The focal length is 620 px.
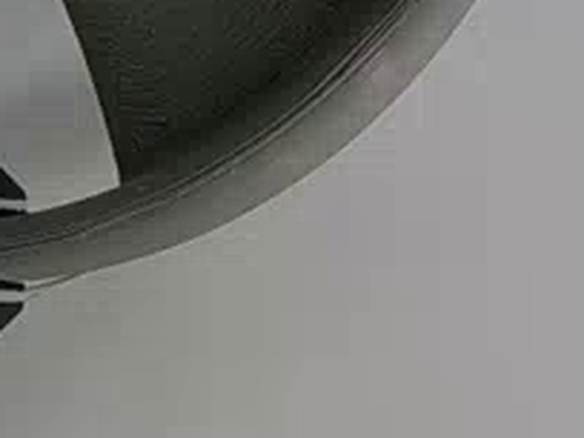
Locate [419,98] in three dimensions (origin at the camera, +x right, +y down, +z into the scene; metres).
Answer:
(0.076, -0.072, 0.380)

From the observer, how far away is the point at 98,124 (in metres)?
0.390

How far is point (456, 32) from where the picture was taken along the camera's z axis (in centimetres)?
38.5

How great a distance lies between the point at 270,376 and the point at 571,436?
0.562 ft

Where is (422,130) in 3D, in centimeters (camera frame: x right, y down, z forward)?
(7.8, -5.3, 37.6)

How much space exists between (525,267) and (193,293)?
0.194 meters

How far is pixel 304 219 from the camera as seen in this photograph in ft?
1.220

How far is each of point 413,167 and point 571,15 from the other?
13.3 cm

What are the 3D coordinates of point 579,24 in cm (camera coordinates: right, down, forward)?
(17.3, -11.7, 38.1)

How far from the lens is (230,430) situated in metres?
0.354

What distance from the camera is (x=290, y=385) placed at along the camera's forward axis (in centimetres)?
35.6

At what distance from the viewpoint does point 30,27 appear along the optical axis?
40.4 centimetres

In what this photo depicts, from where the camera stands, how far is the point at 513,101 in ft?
1.232

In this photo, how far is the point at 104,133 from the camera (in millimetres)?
389

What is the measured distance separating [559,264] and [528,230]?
2.6 cm

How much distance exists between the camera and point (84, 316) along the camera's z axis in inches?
14.58

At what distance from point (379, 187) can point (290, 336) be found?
0.103 metres

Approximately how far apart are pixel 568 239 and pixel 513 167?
0.169ft
